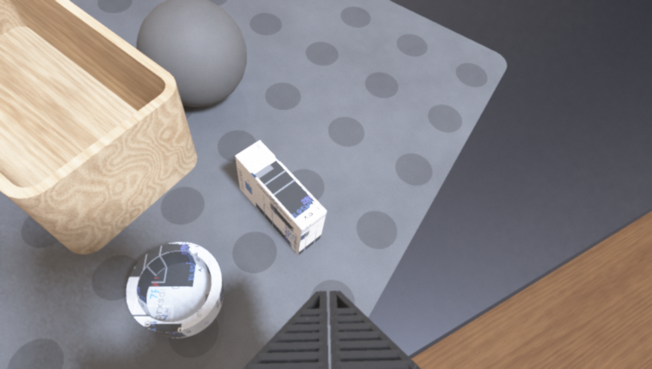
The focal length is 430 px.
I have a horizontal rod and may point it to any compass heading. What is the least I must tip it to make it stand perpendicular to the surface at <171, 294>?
About 90°
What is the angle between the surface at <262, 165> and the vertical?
About 90°
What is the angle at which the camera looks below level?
About 60°
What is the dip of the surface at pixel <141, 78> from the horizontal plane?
About 90°
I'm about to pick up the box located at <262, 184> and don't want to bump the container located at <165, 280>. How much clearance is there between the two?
About 4 centimetres
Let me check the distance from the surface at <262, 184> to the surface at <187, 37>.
About 9 centimetres
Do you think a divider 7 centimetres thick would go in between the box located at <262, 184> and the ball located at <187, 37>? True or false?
False
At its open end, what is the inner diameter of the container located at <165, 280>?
About 4 centimetres
